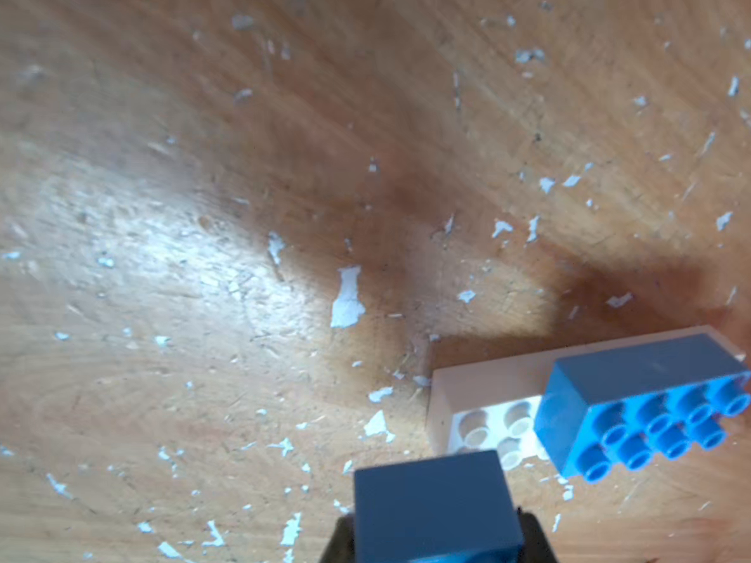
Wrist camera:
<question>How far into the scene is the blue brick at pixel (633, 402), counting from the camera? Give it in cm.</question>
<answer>approx. 12.5 cm</answer>
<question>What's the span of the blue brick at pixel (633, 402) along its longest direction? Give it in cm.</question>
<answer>approx. 6.7 cm</answer>
